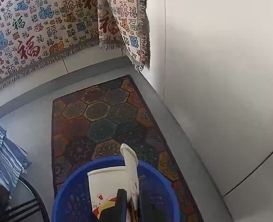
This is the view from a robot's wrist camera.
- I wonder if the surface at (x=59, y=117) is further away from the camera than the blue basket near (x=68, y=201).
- Yes
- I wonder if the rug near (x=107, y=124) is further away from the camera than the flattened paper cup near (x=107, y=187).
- Yes
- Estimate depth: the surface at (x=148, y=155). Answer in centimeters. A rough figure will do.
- Roughly 61 centimeters
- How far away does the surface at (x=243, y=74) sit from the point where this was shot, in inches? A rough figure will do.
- Roughly 10 inches
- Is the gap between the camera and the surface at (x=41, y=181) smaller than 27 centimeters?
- No
